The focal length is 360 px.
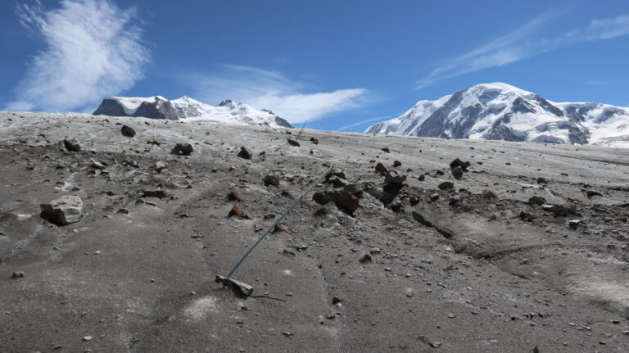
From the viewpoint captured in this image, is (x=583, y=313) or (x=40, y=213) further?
(x=40, y=213)

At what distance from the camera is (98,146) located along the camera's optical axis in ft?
34.6

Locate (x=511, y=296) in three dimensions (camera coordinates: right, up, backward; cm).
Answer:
(275, -168, -507)

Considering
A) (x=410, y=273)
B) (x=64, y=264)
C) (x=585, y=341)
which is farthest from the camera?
(x=410, y=273)

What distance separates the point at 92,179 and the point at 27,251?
3.24m

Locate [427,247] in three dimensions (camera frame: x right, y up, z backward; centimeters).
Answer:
(209, -132, -672)

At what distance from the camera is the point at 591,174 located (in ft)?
43.6

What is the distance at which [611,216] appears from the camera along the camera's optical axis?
7.56 m

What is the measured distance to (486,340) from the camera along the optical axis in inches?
159

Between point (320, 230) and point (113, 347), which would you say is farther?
point (320, 230)

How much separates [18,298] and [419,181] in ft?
28.9

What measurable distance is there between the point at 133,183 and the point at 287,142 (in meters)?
7.02

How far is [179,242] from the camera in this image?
5.90 meters

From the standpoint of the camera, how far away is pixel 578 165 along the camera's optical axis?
15281 mm

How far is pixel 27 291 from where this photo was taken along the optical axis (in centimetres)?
412

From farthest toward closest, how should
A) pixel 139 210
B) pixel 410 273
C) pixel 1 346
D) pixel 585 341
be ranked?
pixel 139 210 > pixel 410 273 > pixel 585 341 > pixel 1 346

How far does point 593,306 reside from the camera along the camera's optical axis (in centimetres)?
476

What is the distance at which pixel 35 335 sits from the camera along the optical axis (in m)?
3.49

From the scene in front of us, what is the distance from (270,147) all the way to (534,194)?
331 inches

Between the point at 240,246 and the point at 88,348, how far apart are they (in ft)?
9.13

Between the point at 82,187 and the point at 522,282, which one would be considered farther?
the point at 82,187

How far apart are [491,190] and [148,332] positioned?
342 inches

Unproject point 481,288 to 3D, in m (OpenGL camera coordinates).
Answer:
(2.44, -1.63, -5.29)
